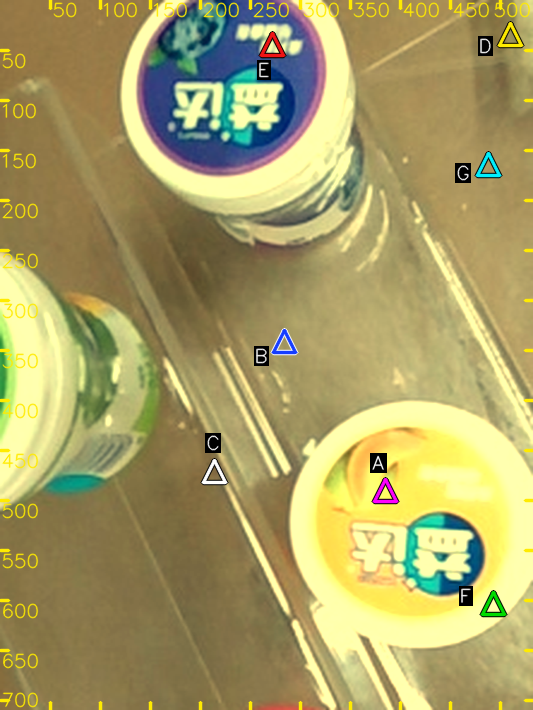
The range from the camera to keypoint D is 38.0 cm.
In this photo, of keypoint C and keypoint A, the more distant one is keypoint C.
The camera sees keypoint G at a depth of 37.7 cm.
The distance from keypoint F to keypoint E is 13.5 cm.
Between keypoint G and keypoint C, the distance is 19.9 cm.
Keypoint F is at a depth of 20.4 cm.
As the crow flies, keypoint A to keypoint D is 24.2 cm.
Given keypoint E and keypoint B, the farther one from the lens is keypoint B.
